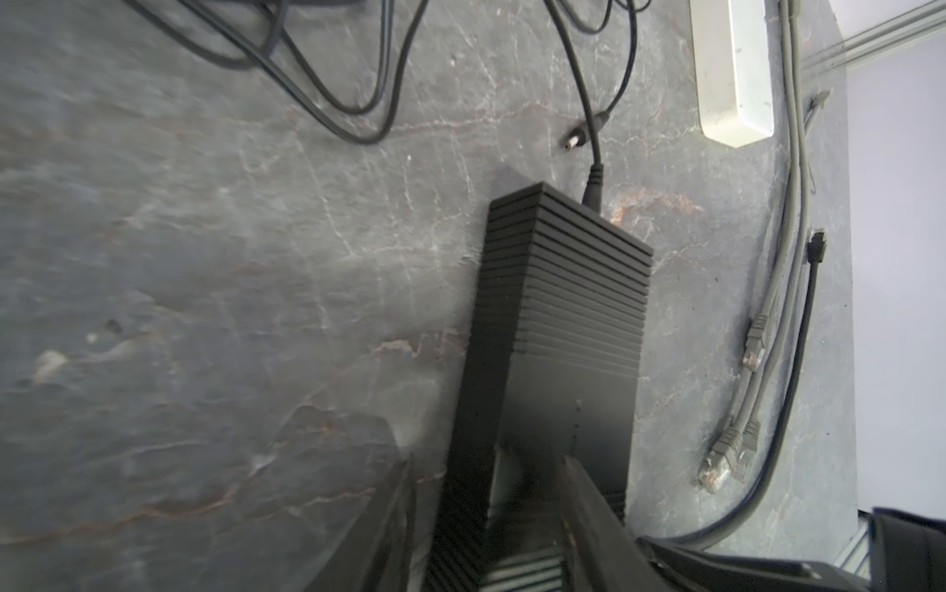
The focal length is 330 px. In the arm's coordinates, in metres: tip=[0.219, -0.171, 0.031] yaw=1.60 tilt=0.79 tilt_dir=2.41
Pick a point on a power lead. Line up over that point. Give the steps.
Power lead: at (594, 169)
Spot straight below the gripper: (475, 483)
Gap right in the picture ≈ 0.061 m
Gap up in the picture ≈ 0.100 m
Picture right, in the arm's axes = (cos(yaw), sin(yaw)) = (cos(1.60), sin(1.60)) = (-0.029, 1.000)
Picture up, in the arm's axes = (-sin(yaw), cos(yaw)) = (-1.000, -0.029)
Move = gap right × picture right + gap up × picture up = 0.061 × (-0.029, 1.000) + 0.100 × (-1.000, -0.029) = (-0.102, 0.058) m
New position = tip + move = (0.219, -0.171) + (-0.102, 0.058) = (0.117, -0.113) m
Distance to move = √((-0.102)² + 0.058²) = 0.117 m
Lined up already (within 0.02 m)? 0.117 ≥ 0.02, so no
